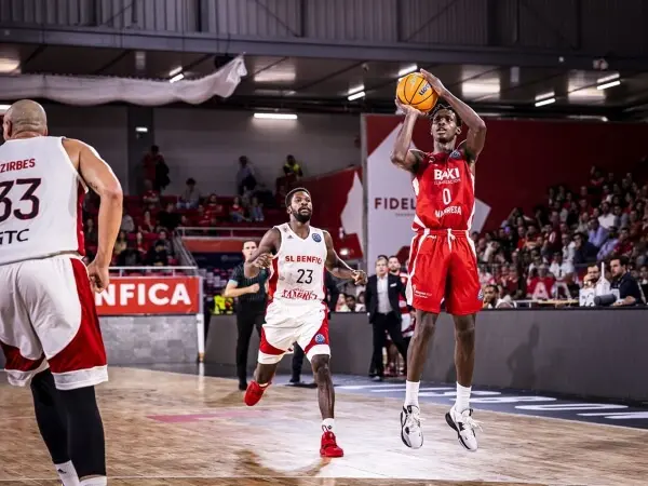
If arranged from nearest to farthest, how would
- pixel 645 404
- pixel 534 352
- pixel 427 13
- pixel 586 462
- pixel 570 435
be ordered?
pixel 586 462 < pixel 570 435 < pixel 645 404 < pixel 534 352 < pixel 427 13

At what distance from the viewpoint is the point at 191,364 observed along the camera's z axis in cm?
2334

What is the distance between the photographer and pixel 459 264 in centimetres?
775

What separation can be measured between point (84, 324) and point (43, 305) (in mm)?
207

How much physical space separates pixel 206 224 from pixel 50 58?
7.83 meters

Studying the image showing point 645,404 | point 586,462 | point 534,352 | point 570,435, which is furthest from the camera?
point 534,352

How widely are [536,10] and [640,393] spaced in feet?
52.7

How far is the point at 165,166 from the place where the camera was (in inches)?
1356

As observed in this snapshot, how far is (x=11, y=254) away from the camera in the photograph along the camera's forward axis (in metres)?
5.23

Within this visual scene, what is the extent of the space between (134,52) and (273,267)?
54.9 feet

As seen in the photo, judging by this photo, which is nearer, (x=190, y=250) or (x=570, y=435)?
(x=570, y=435)

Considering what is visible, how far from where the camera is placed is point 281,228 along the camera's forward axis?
9.63m

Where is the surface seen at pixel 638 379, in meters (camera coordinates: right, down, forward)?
(3.40, 1.47, 12.05)

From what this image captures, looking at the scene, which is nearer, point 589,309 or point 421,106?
point 421,106

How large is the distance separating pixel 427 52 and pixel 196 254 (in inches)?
357

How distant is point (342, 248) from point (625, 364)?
17820 millimetres

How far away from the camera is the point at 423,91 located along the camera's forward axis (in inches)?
305

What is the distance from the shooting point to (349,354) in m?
18.8

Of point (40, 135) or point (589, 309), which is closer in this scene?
point (40, 135)

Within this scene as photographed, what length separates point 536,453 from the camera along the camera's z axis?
7.79m

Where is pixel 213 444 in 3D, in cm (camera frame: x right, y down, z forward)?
(-86, 156, 867)

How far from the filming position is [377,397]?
1327 cm

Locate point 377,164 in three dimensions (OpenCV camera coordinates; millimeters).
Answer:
(1196, -1751, 24984)
